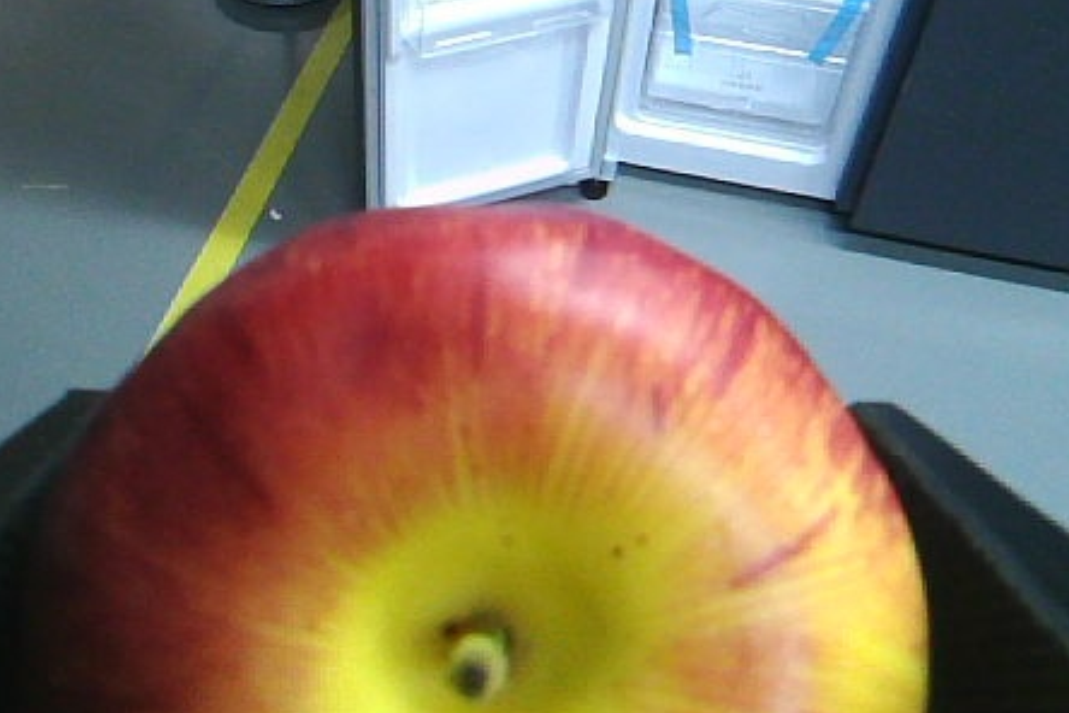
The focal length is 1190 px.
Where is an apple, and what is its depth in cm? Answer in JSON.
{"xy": [477, 507], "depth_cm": 8.6}
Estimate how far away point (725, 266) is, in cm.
175.4
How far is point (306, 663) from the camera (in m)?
0.082
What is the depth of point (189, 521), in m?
0.085
